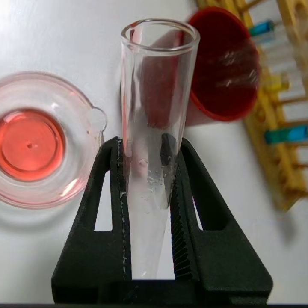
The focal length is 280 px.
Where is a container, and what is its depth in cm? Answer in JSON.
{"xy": [32, 139], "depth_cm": 21.5}
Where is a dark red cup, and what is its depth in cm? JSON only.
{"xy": [224, 64], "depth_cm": 22.5}
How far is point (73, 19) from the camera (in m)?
0.234
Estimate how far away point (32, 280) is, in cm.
21.2
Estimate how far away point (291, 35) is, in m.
0.248
